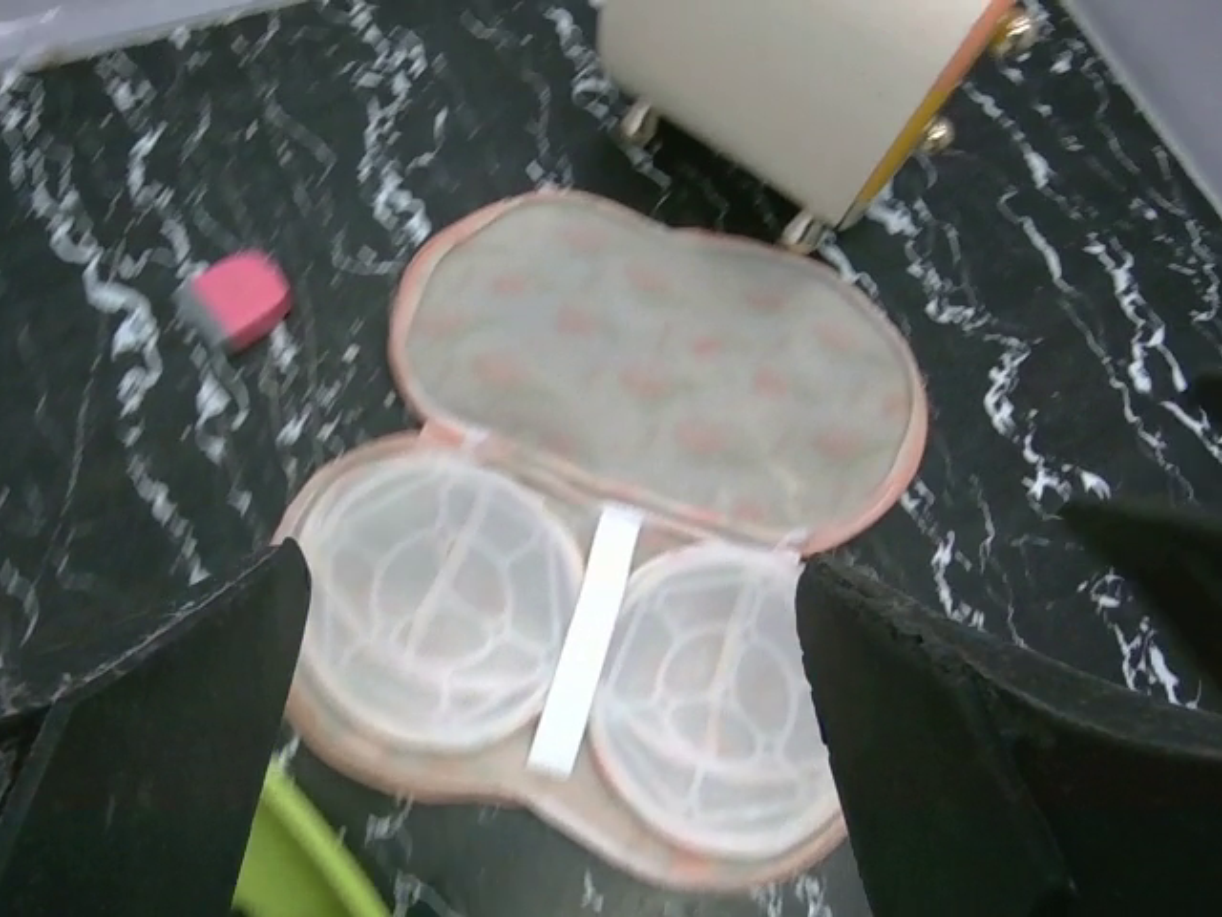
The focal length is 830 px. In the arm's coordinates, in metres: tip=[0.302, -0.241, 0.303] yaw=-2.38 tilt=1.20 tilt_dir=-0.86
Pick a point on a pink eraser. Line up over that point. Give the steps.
Pink eraser: at (231, 297)
Going straight down, the gripper lands at: (482, 683)
Offset right in the image ≈ -0.144 m
Offset up in the image ≈ 0.202 m
Image right, in the arm's axes = (cos(yaw), sin(yaw)) = (cos(-2.38), sin(-2.38)) = (-0.724, -0.690)
Image up, in the arm's axes = (-sin(yaw), cos(yaw)) = (0.690, -0.724)
Move = offset right × image right + offset up × image up = -0.144 × (-0.724, -0.690) + 0.202 × (0.690, -0.724) = (0.244, -0.047) m
Goal = tip + move = (0.302, -0.241) + (0.244, -0.047) = (0.546, -0.288) m
Distance to move = √(0.244² + (-0.047)²) = 0.248 m
Lined up to begin with (within 0.02 m)? 0.248 ≥ 0.02, so no
